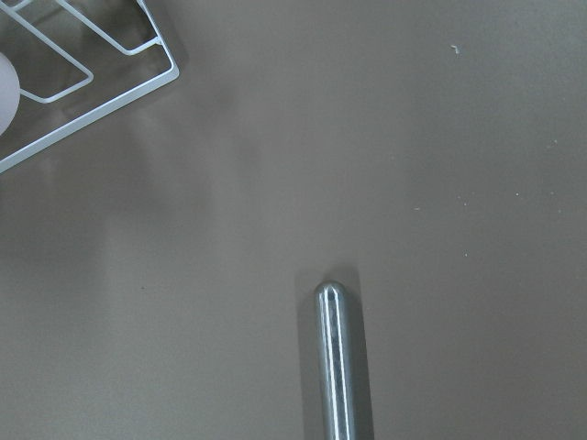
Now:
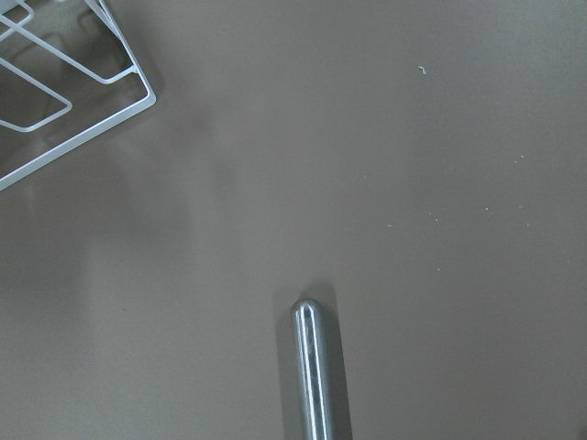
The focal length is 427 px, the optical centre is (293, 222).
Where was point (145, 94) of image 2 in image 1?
[168, 67]
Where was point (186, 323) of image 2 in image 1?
[206, 303]
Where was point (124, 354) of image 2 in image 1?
[141, 333]
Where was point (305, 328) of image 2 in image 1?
[329, 311]
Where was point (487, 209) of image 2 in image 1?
[518, 194]
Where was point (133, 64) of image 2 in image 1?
[157, 35]
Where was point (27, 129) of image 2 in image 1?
[46, 100]
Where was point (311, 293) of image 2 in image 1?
[335, 276]
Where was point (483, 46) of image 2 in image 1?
[519, 26]
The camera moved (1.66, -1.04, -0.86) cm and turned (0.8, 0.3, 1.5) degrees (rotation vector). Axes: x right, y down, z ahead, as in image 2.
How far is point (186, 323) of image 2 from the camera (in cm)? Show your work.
Match in image 1: (206, 303)
Lens distortion: small
With the camera's turn undone = (206, 303) rotated by (-0.8, -0.3, -1.5) degrees = (206, 312)
Disparity in x = 206 - 186 = 20 px
Pixels from centre = 206 - 293 = -87 px
Depth = (focal length * move right - pixels from centre * move ahead) / disparity = (427 * 1.66 - (-87) * (-0.86)) / 20 = (708.82 - 74.82) / 20 = 634 / 20 = 31.7 cm
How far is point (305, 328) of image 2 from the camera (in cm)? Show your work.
Match in image 1: (329, 311)
Lens distortion: small
With the camera's turn undone = (329, 311) rotated by (-0.8, -0.3, -1.5) degrees = (329, 316)
Disparity in x = 329 - 305 = 24 px
Pixels from centre = 329 - 293 = 36 px
Depth = (focal length * move right - pixels from centre * move ahead) / disparity = (427 * 1.66 - 36 * (-0.86)) / 24 = (708.82 - (-30.96)) / 24 = 739.78 / 24 = 30.8 cm
